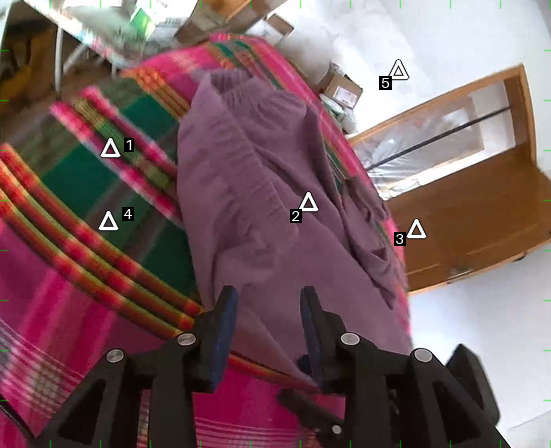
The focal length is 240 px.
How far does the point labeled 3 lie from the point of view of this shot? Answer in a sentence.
The distance from the camera to the point labeled 3 comes out to 167.2 centimeters.
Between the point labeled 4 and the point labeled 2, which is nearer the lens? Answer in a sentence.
Out of the point labeled 2 and the point labeled 4, closest to the camera is the point labeled 4.
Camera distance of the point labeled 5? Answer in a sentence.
In this image, the depth of the point labeled 5 is roughly 110.3 centimeters.
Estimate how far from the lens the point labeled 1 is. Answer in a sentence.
From where the picture was taken, the point labeled 1 is about 12.5 centimeters away.
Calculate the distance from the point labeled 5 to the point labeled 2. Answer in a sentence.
The distance of the point labeled 5 from the point labeled 2 is about 142.5 centimeters.
